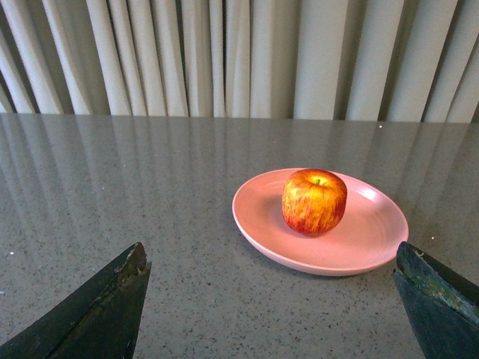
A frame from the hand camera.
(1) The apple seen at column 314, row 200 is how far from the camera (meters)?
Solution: Around 0.298 m.
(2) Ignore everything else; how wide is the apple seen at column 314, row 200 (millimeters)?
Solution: It's about 66 mm across.
